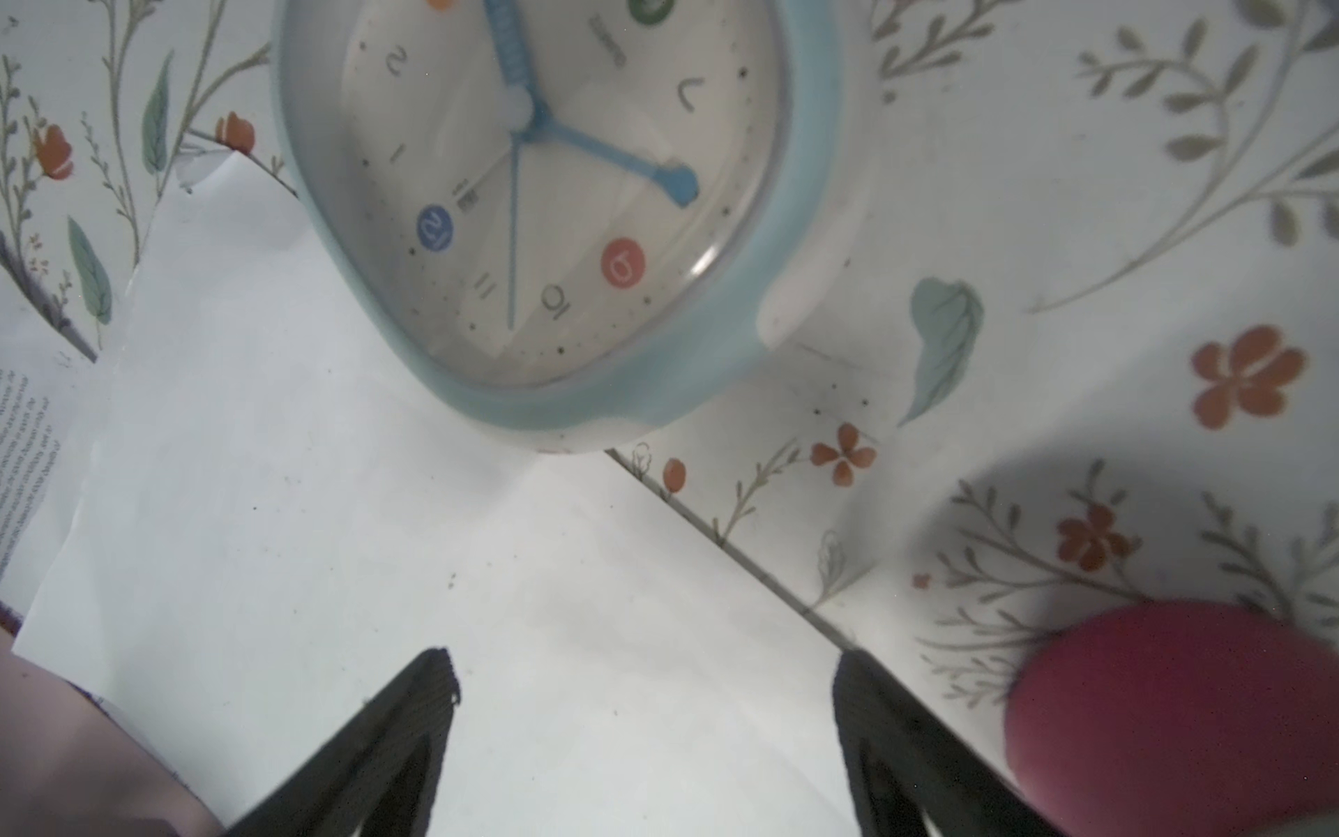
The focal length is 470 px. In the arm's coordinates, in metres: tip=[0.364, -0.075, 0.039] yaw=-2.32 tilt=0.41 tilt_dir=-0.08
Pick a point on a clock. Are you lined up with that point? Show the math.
Clock: at (565, 217)
Spot straight below the gripper: (669, 599)
Gap right in the picture ≈ -0.012 m
Gap up in the picture ≈ 0.082 m
Picture right, in the arm's axes = (cos(yaw), sin(yaw)) = (cos(-2.32), sin(-2.32)) = (-0.681, -0.732)
Picture up, in the arm's axes = (-sin(yaw), cos(yaw)) = (0.732, -0.681)
Move = gap right × picture right + gap up × picture up = -0.012 × (-0.681, -0.732) + 0.082 × (0.732, -0.681) = (0.068, -0.047) m
New position = tip + move = (0.364, -0.075) + (0.068, -0.047) = (0.432, -0.122) m
Length of the move = √(0.068² + (-0.047)²) = 0.083 m
Lined up (within 0.02 m)? 0.083 ≥ 0.02, so no
